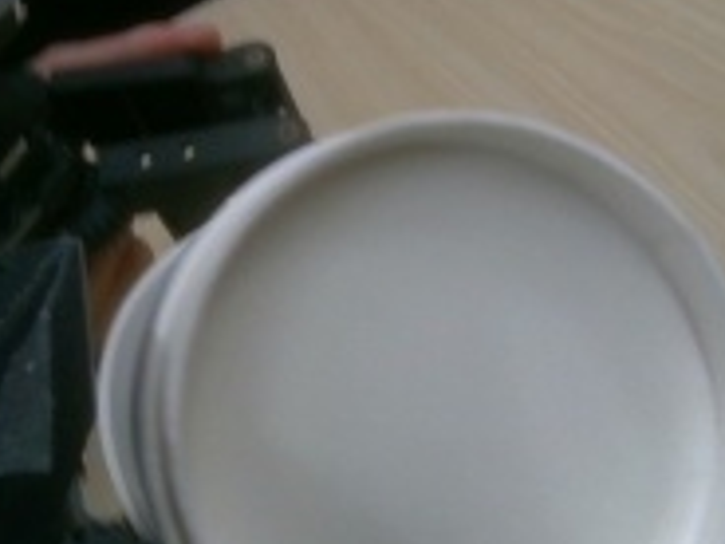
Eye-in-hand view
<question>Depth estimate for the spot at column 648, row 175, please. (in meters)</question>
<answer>0.299 meters.</answer>
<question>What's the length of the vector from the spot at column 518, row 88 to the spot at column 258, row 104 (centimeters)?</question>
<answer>17.4 centimeters.</answer>
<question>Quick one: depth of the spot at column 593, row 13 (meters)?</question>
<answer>0.368 meters.</answer>
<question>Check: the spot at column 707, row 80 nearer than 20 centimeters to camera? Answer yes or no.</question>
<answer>No.</answer>
